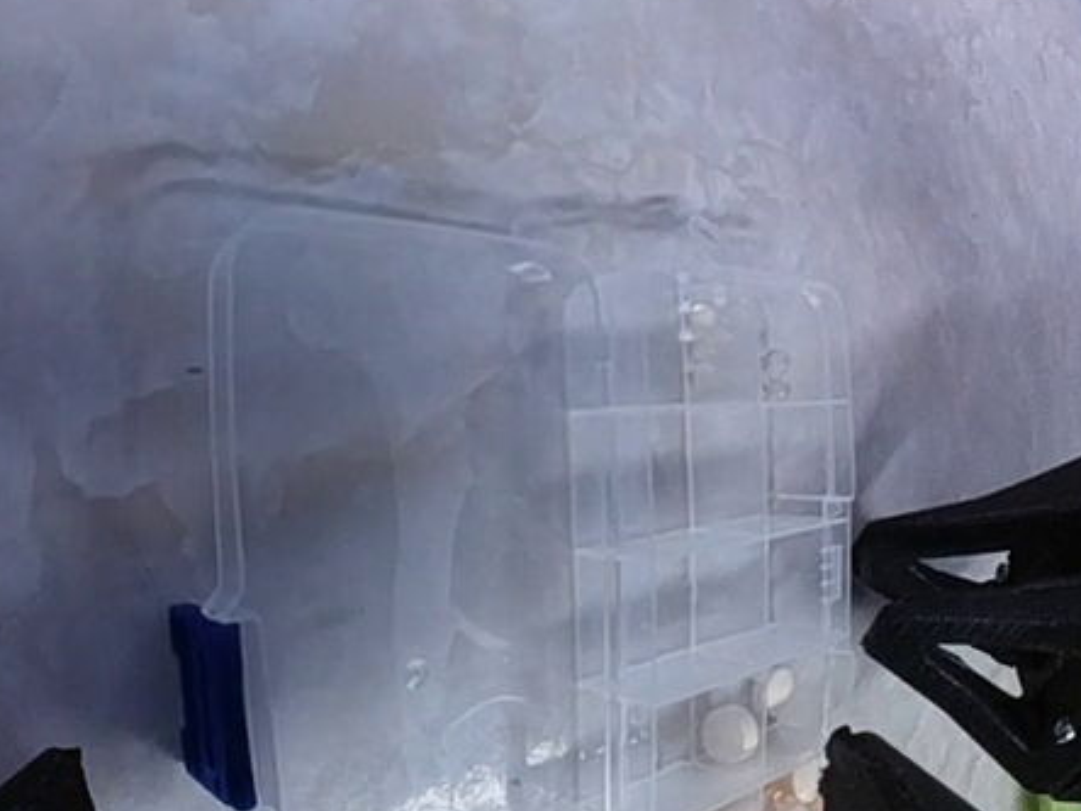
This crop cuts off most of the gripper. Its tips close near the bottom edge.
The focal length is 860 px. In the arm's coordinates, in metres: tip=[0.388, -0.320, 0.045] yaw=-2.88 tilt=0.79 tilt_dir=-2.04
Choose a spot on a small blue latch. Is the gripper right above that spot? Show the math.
Small blue latch: at (215, 739)
Where the gripper would land: (326, 726)
Gap right in the picture ≈ -0.022 m
Gap up in the picture ≈ 0.005 m
Picture right, in the arm's axes = (cos(yaw), sin(yaw)) = (cos(-2.88), sin(-2.88)) = (-0.966, -0.259)
Picture up, in the arm's axes = (-sin(yaw), cos(yaw)) = (0.259, -0.966)
Move = gap right × picture right + gap up × picture up = -0.022 × (-0.966, -0.259) + 0.005 × (0.259, -0.966) = (0.023, 0.001) m
Target = tip + move = (0.388, -0.320) + (0.023, 0.001) = (0.411, -0.319) m
Length of the move = √(0.023² + 0.001²) = 0.023 m
Lined up (within 0.02 m)? 0.023 ≥ 0.02, so no
